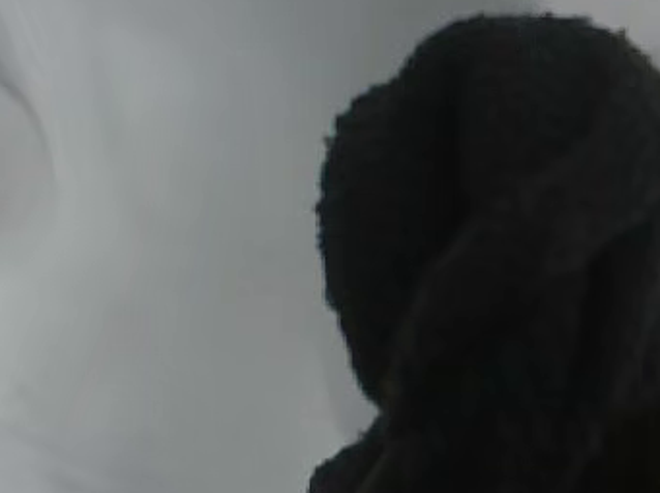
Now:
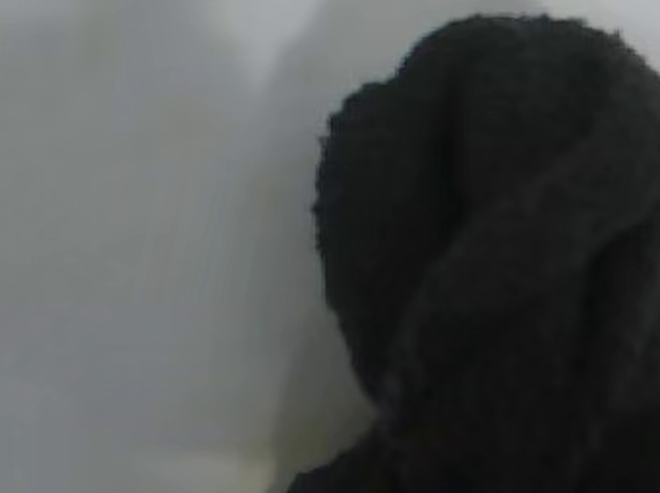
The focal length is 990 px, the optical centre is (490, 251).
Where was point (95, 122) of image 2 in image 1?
out of view
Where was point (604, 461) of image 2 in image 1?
on the gripper
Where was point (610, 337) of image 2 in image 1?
moved
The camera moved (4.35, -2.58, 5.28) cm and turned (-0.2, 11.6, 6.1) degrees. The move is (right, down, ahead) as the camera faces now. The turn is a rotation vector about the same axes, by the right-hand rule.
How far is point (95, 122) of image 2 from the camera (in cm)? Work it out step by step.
Same point in image 1: out of view, so can't triangulate
Estimated depth ~ 13.3 cm
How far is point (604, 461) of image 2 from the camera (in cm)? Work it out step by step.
Same point in image 1: it moves with the camera, so can't triangulate
Estimated depth ~ 9.7 cm
